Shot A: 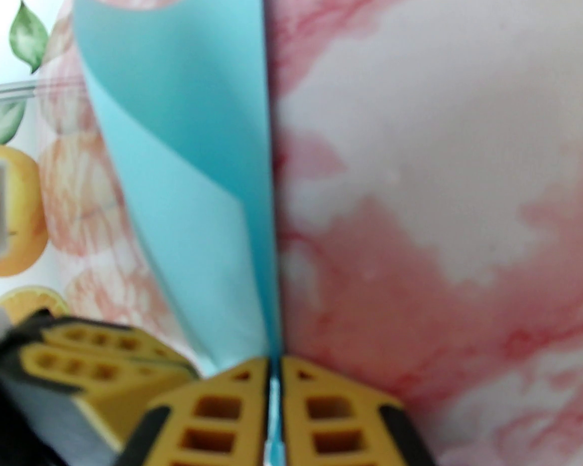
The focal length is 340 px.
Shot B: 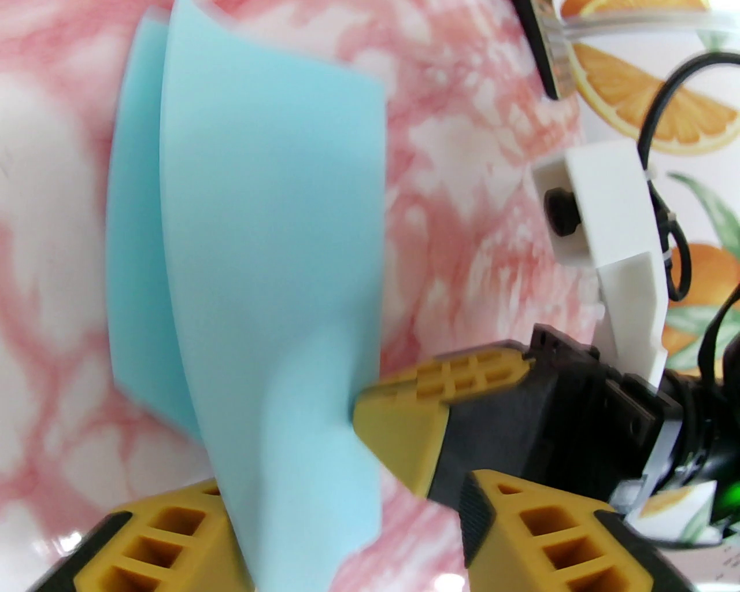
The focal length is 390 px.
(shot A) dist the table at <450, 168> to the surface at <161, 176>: 3.9 in
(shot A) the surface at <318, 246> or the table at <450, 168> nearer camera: The table at <450, 168>
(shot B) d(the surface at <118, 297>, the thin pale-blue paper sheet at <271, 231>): 2.0 in
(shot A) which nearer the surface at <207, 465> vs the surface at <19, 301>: The surface at <207, 465>
